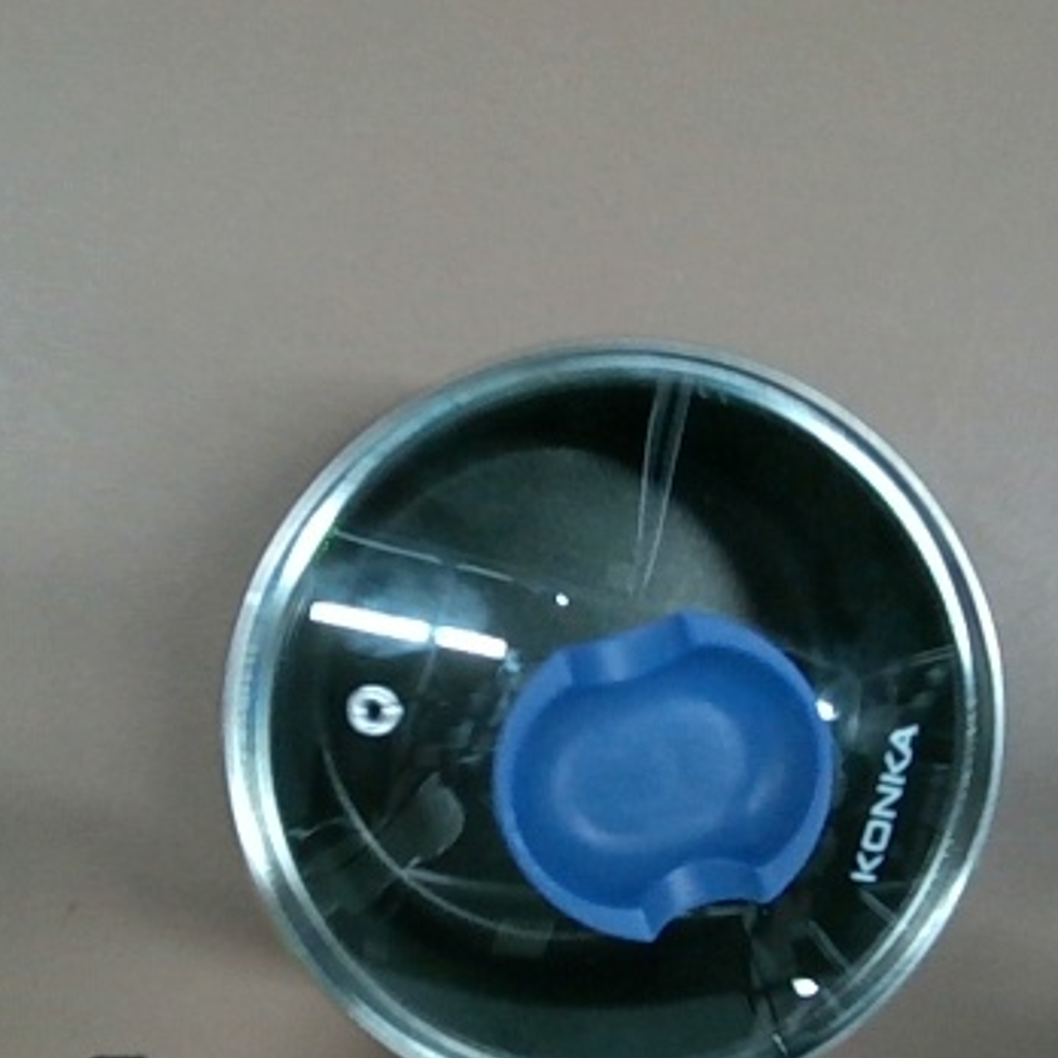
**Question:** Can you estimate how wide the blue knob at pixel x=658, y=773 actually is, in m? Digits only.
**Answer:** 0.060

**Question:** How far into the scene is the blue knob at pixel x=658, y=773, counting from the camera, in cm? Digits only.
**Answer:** 21.3

